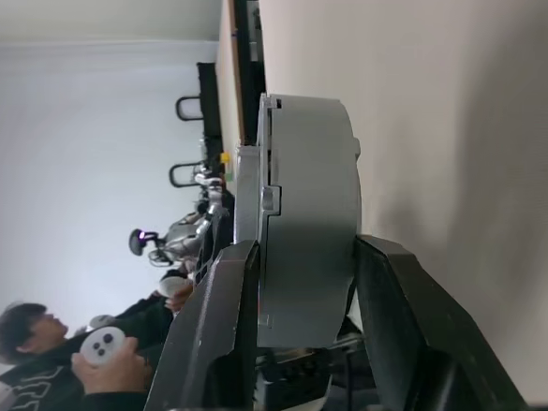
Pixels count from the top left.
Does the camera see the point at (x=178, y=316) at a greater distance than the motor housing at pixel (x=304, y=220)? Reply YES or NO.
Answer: NO
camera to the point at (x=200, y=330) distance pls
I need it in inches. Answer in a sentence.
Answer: In camera coordinates, the point at (x=200, y=330) has a depth of 2.5in.
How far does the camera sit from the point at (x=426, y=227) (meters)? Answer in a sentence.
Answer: Seen from the camera, the point at (x=426, y=227) lies at a depth of 0.197m.
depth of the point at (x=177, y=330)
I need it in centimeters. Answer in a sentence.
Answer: The point at (x=177, y=330) appears at a camera distance of 6.5cm.
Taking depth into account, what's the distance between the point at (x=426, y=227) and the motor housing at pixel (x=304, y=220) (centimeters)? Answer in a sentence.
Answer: A straight line from the point at (x=426, y=227) to the motor housing at pixel (x=304, y=220) would be 12.5cm long.
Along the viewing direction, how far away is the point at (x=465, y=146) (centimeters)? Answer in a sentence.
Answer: The point at (x=465, y=146) appears at a camera distance of 16.4cm.
